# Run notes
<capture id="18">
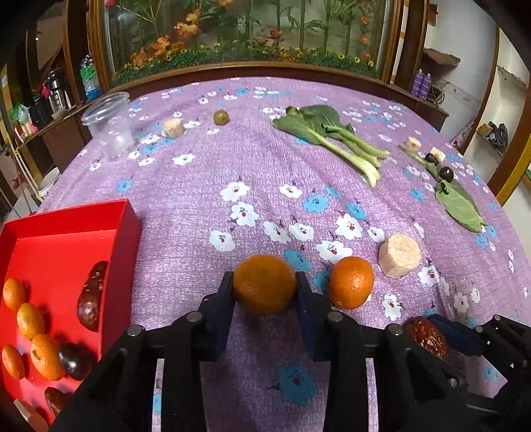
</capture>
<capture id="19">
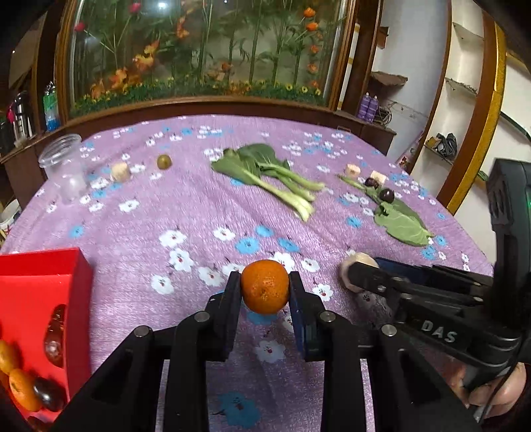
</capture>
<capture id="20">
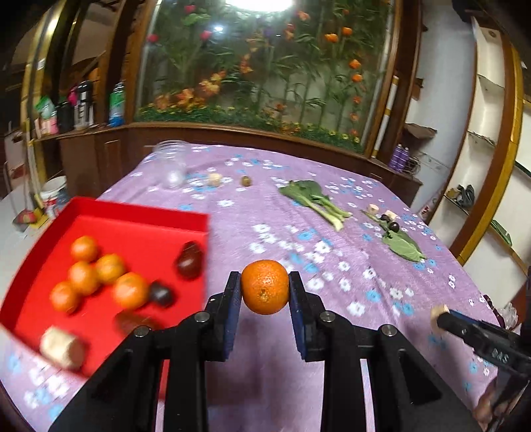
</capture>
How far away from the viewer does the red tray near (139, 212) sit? 25.2 cm
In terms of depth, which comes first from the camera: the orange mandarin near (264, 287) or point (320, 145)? The orange mandarin near (264, 287)
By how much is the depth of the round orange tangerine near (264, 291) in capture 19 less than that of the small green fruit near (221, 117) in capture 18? 16.4 cm
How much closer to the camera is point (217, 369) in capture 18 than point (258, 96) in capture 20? 107.9 cm
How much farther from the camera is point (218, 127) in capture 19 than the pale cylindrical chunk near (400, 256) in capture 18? 33.9 cm
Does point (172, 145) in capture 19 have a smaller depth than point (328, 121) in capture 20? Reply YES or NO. YES
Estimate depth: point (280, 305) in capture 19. 10.4 cm
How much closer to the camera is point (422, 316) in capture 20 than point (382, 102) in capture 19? 106.2 cm
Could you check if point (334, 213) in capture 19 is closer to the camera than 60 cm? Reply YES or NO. YES
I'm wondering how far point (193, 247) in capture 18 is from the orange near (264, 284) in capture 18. 7.4 cm
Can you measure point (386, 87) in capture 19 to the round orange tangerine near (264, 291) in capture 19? 191.3 cm
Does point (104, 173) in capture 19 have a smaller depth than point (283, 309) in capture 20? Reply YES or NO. NO
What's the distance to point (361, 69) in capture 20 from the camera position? 106.4 cm
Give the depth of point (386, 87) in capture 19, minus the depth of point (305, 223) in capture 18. 104.1 cm
